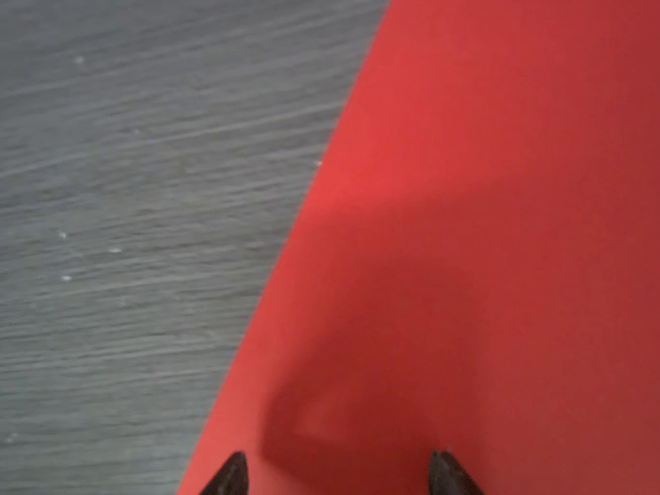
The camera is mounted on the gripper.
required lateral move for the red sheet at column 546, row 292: right
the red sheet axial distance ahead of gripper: 0.8 inches
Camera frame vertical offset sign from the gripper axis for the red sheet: up
